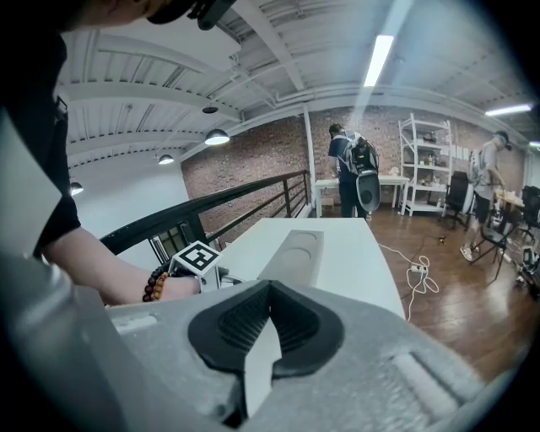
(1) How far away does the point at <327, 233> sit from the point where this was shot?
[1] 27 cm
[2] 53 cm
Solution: 2
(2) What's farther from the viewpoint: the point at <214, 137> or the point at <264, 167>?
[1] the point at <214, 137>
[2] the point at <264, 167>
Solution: 2
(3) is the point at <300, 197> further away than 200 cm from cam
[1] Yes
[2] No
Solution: 1
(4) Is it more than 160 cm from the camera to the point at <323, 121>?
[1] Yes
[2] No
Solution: 1
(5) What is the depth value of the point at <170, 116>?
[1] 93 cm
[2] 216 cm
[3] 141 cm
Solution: 2
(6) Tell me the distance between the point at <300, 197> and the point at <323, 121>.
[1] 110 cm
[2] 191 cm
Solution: 2
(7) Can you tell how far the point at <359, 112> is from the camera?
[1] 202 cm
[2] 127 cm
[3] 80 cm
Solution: 1
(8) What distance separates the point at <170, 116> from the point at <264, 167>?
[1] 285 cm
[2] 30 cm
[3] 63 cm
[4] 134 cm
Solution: 1
